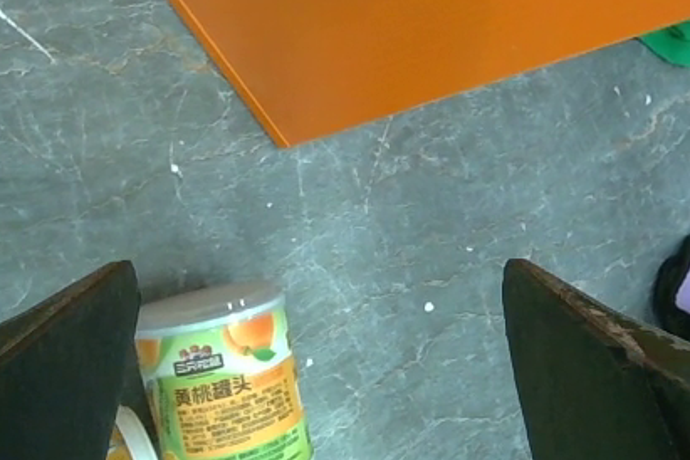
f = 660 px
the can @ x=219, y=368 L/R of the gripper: Left
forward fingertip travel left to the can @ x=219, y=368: 1.7 inches
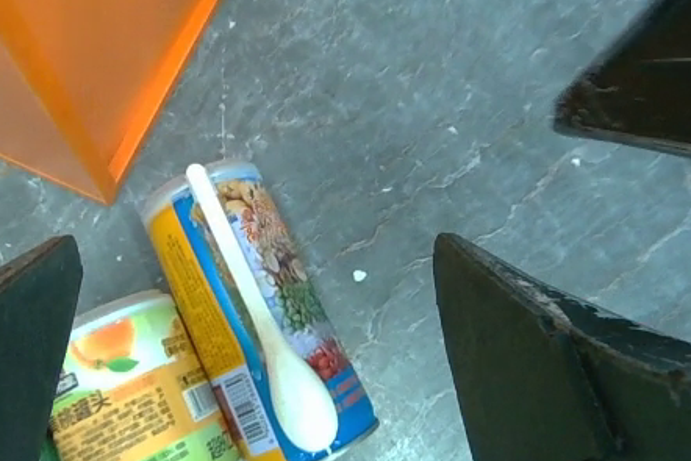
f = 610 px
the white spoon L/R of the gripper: Right
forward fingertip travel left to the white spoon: 0.2 inches
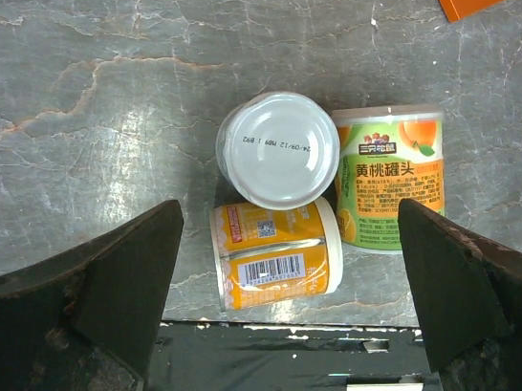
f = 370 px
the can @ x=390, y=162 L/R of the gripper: Right
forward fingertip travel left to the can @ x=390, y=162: 2.2 inches
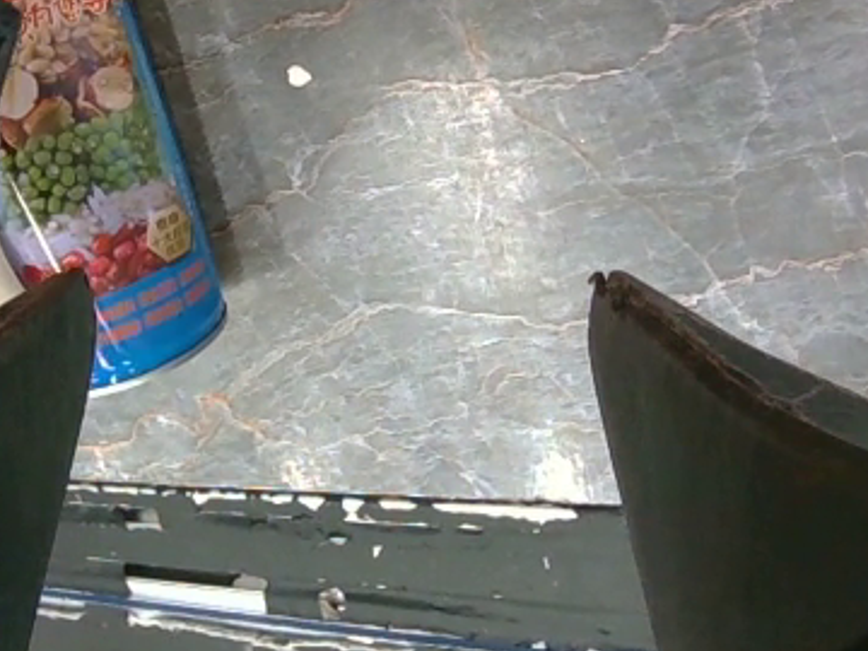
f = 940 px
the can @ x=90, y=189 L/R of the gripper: Left
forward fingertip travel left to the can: 3.2 inches
